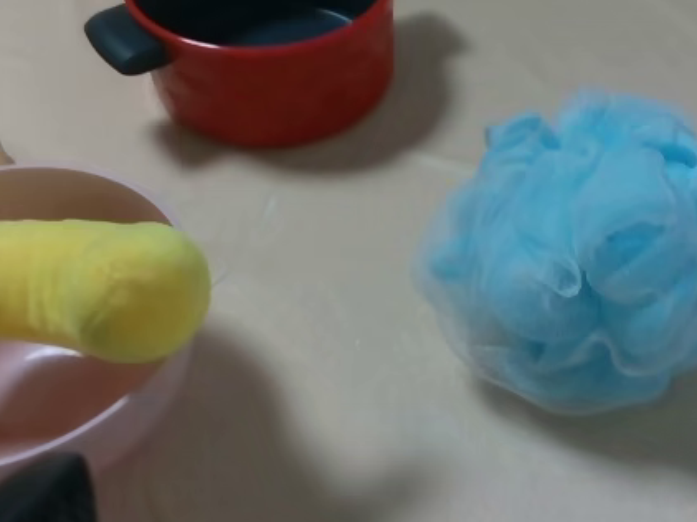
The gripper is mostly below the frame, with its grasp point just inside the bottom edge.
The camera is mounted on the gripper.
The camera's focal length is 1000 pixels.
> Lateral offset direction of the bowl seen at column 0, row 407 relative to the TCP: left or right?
left
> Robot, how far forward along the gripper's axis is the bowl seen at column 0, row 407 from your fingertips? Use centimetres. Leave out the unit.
28.2
